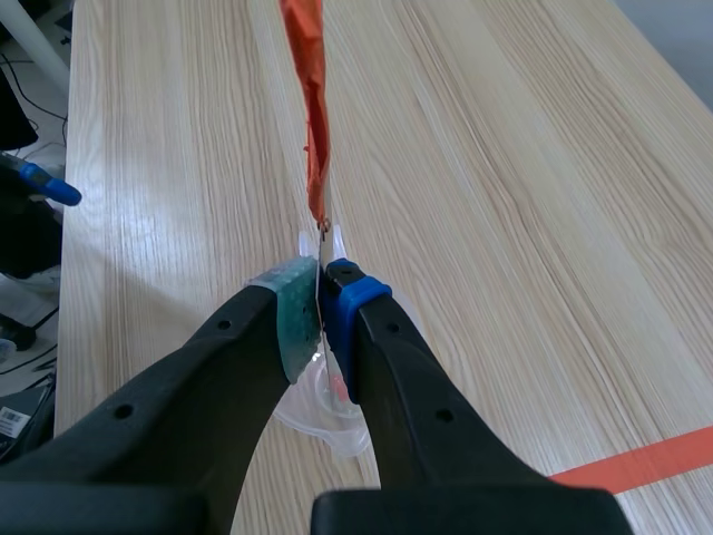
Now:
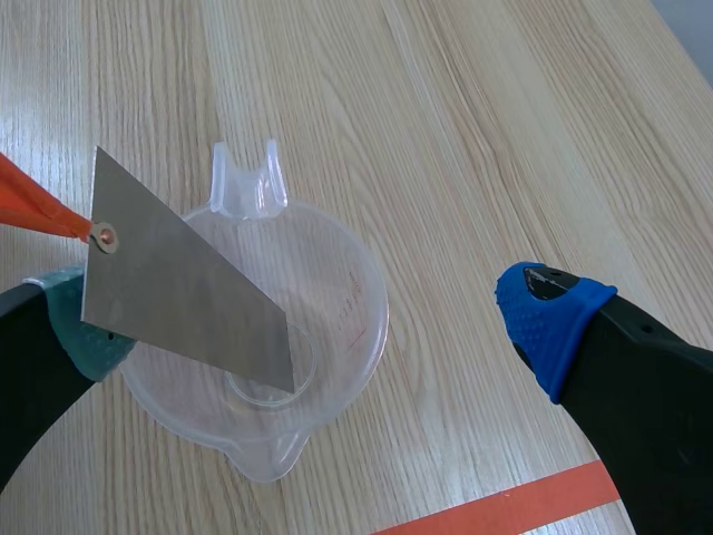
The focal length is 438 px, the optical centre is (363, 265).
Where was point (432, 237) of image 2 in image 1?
[467, 278]
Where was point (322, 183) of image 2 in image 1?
[377, 243]
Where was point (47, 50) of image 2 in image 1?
[172, 164]
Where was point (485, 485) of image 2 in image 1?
hidden
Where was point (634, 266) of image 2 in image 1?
[646, 288]
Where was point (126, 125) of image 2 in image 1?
[230, 213]
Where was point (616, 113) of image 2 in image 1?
[624, 154]
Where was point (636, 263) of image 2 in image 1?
[648, 285]
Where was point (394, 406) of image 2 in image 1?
hidden
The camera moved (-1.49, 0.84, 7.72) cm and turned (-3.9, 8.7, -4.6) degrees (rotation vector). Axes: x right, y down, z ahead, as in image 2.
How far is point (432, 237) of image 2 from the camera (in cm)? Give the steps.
Match in image 1: (467, 278)
Lens distortion: small
Corrected for the turn = (467, 278) rotated by (3.9, -8.7, 4.6) degrees = (399, 254)
Parallax in x = 399 - 432 = -33 px
Pixels from centre = 399 - 363 = 36 px
Depth = (focal length * move right - pixels from centre * move ahead) / parallax = (438 * (-1.49) - 36 * 7.72) / (-33) = (-652.62 - 277.92) / (-33) = -930.54 / (-33) = 28.2 cm
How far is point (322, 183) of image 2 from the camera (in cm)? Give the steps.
Match in image 1: (377, 243)
Lens distortion: small
Corrected for the turn = (377, 243) rotated by (3.9, -8.7, 4.6) degrees = (313, 211)
Parallax in y = 211 - 183 = 28 px
Pixels from centre = 211 - 265 = -54 px
Depth = (focal length * move down - pixels from centre * move ahead) / parallax = (438 * 0.84 - (-54) * 7.72) / 28 = (367.92 - (-416.88)) / 28 = 784.8 / 28 = 28.0 cm
